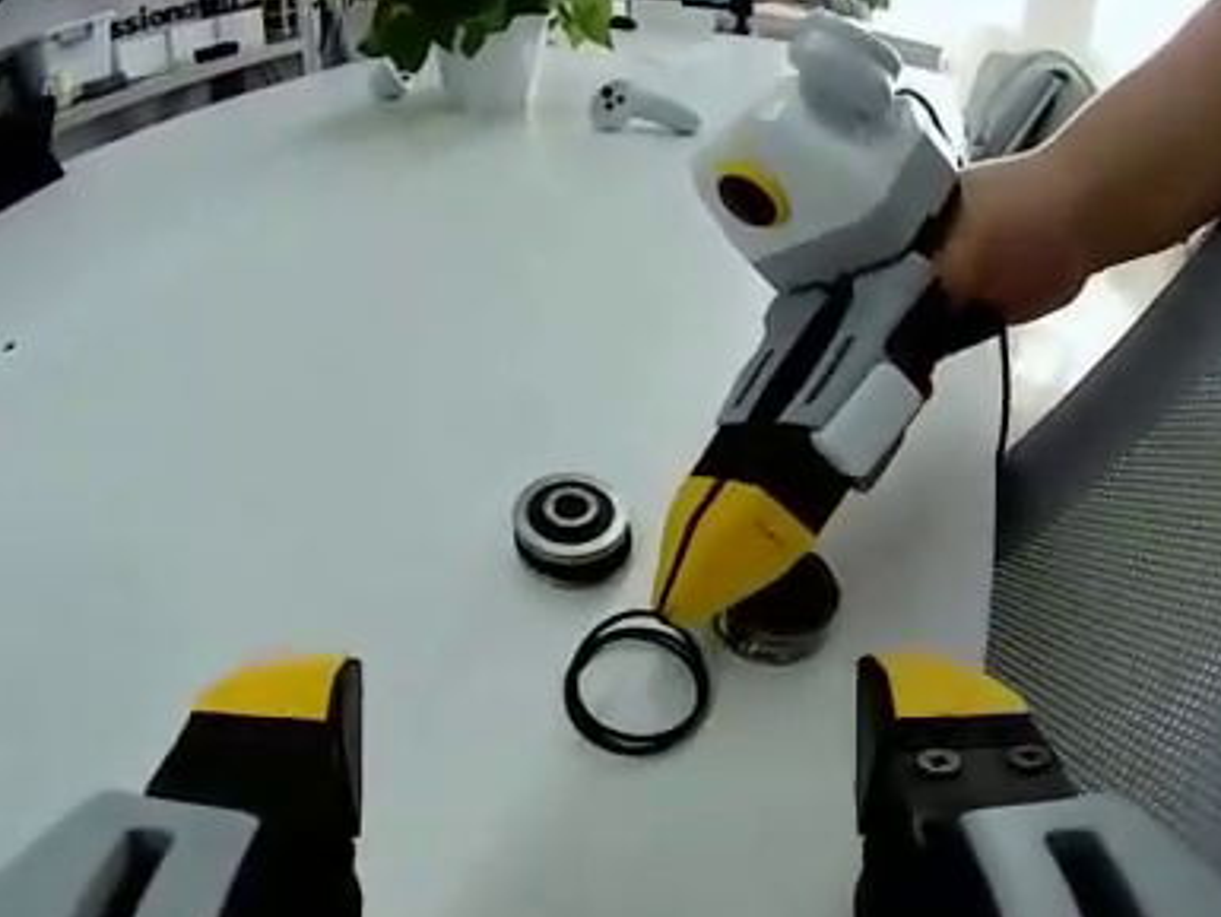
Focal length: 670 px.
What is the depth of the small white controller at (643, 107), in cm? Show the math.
Real span ≈ 11.3 cm
Endpoints: (591, 105), (689, 109)
Span in the image = √((689 − 591)² + (109 − 105)²) = 98 px
Depth = focal length × real span ÷ span in the image = 670 × 11.3 ÷ 98 = 77.3 cm
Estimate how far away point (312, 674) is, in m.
0.091
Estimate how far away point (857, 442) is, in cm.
18.0
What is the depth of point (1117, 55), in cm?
368.3
